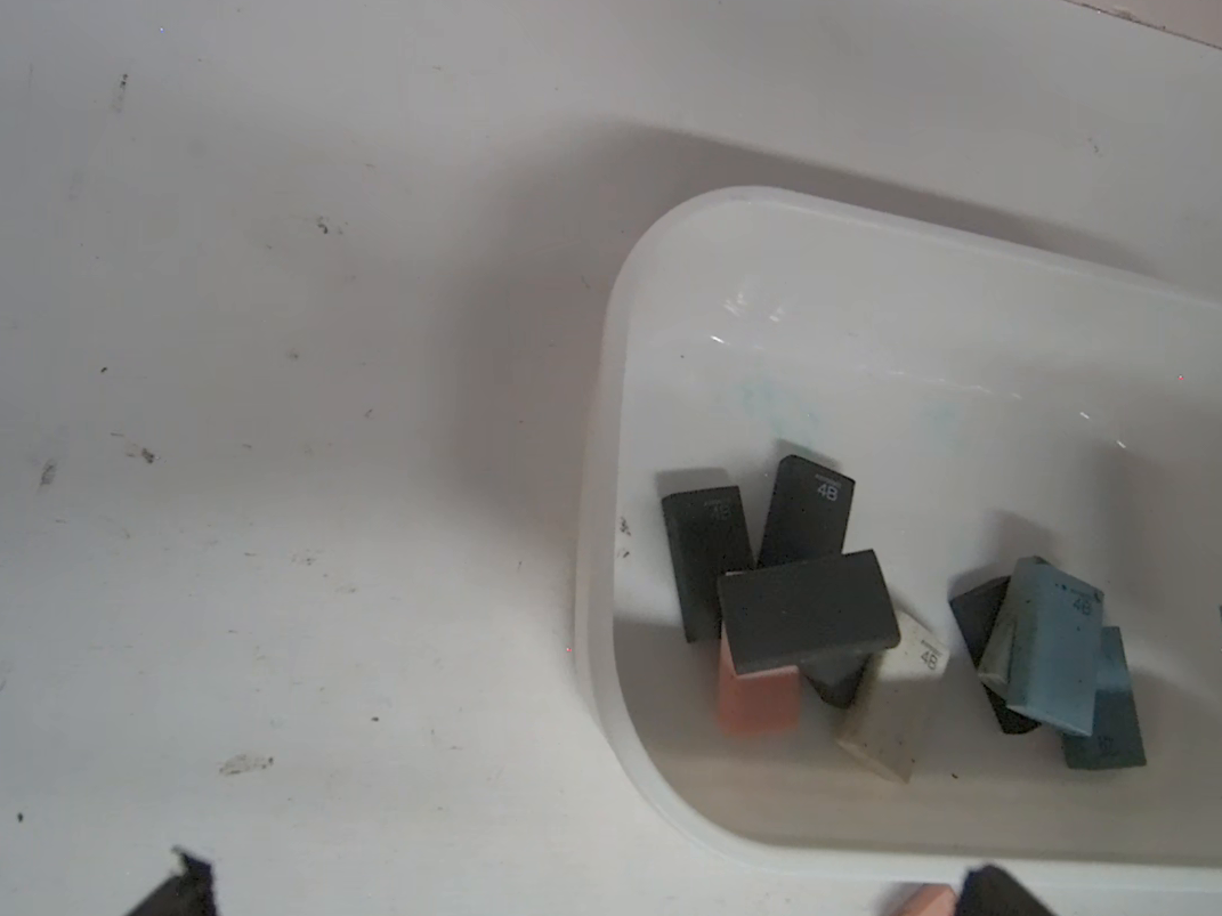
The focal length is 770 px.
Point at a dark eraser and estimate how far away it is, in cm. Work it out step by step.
Location: (804, 610)
Opposite edges: (724, 625), (890, 597)
Apparent size = √((890 − 724)² + (625 − 597)²) = 168 px
True size ≈ 4.5 cm
Distance = focal length × true size ÷ apparent size = 770 × 4.5 ÷ 168 = 20.6 cm
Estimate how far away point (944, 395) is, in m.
0.286
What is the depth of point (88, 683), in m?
0.204
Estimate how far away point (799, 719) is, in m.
0.244
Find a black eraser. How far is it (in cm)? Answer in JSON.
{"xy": [812, 496], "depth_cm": 25.3}
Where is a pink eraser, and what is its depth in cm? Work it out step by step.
Location: (759, 700)
Opposite edges: (718, 684), (800, 688)
Apparent size = √((800 − 718)² + (688 − 684)²) = 82 px
True size ≈ 2.5 cm
Distance = focal length × true size ÷ apparent size = 770 × 2.5 ÷ 82 = 23.5 cm
